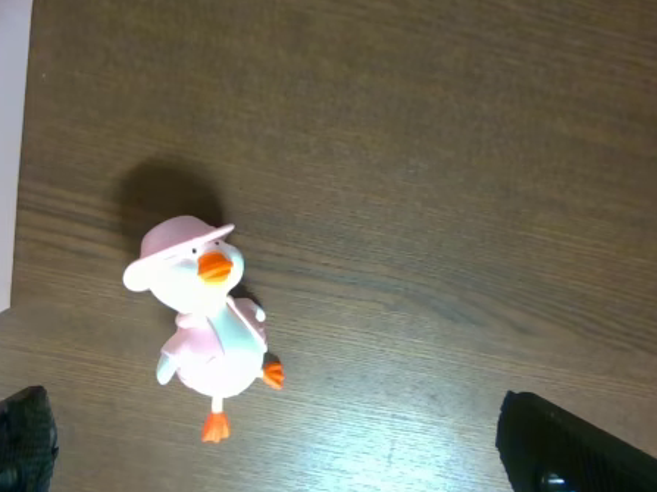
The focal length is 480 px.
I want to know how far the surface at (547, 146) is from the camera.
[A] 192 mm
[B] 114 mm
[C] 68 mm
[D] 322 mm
[D]

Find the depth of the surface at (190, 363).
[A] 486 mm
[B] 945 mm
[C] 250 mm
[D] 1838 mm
[C]

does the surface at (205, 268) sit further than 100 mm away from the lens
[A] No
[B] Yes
[B]

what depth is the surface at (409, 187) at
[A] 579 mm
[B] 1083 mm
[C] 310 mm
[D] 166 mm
[C]

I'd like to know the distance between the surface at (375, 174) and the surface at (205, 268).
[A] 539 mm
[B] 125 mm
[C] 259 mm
[B]

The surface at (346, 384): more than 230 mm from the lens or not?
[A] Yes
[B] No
[A]

